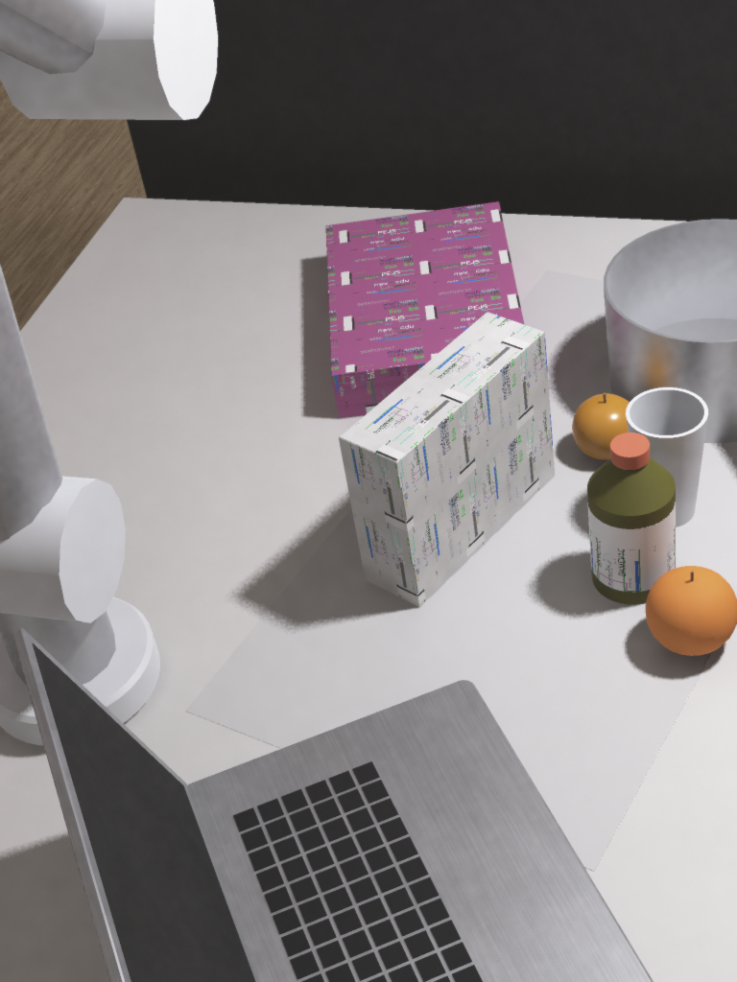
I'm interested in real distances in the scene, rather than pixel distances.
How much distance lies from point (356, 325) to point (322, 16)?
1.406ft

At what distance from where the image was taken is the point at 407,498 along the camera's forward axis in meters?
1.207

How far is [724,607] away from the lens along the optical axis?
1.163 metres

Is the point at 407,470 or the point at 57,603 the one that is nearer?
the point at 57,603

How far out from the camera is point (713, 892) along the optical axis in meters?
1.040

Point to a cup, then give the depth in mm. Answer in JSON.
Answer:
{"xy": [677, 449], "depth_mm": 1245}

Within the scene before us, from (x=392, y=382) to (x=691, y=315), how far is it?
315mm

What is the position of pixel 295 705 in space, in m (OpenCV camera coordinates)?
(-0.059, 0.171, 1.218)

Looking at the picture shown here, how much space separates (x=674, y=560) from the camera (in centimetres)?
124.6

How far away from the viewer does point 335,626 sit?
4.192ft

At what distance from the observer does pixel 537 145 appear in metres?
1.750

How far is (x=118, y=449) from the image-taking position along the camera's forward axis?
1501 mm

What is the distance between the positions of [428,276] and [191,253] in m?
0.338

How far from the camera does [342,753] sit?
1159 millimetres

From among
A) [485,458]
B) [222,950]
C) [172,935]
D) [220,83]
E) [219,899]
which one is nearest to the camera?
[172,935]

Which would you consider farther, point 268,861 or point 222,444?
point 222,444

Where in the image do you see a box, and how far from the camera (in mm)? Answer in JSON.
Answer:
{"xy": [410, 294], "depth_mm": 1540}

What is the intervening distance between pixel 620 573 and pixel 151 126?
3.162 feet

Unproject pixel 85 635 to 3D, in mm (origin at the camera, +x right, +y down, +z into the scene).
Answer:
(-222, 113, 1196)
